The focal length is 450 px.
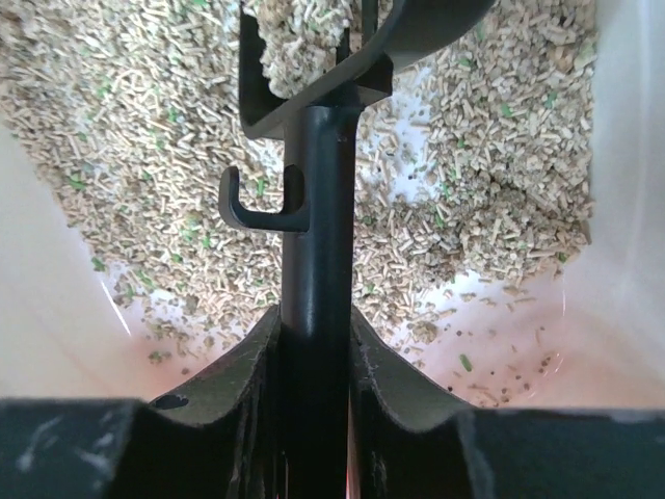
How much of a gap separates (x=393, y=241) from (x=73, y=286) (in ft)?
0.544

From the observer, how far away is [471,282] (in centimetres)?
20.6

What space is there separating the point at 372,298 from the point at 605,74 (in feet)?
0.411

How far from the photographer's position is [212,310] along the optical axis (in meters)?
0.234

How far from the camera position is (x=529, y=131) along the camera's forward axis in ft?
0.552

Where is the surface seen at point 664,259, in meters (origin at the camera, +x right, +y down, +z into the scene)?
(0.103, 0.003, 0.139)

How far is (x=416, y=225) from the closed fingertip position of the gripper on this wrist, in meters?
0.069

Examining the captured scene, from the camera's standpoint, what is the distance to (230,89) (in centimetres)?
18.1

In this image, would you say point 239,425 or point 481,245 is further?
point 481,245

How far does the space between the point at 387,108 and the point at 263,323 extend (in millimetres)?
101

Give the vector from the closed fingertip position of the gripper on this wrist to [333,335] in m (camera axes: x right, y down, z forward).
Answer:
(0.006, 0.000, -0.036)

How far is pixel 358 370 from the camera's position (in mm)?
99

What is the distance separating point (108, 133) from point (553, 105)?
185 mm

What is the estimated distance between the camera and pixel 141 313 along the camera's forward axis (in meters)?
0.244

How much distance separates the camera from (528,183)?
0.172 m

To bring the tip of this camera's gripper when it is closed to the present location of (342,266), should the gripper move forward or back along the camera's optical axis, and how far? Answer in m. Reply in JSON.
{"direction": "back", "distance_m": 0.037}

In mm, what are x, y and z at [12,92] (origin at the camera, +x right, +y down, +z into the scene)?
(-141, -70, 195)

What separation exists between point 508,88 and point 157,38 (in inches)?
5.43

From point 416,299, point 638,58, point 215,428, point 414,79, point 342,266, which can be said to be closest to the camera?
point 215,428

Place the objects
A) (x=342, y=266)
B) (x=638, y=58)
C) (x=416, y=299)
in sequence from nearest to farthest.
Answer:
(x=342, y=266) → (x=638, y=58) → (x=416, y=299)

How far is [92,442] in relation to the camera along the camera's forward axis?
32mm

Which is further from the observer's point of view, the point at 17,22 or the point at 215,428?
the point at 17,22

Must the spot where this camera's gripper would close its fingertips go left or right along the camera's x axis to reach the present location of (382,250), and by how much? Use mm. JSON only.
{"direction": "right", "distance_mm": 28}

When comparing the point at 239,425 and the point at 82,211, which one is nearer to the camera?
the point at 239,425

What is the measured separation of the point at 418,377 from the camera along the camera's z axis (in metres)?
0.090

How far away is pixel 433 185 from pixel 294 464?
0.397ft

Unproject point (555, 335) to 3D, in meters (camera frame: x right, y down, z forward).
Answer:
(0.105, 0.040, 0.210)
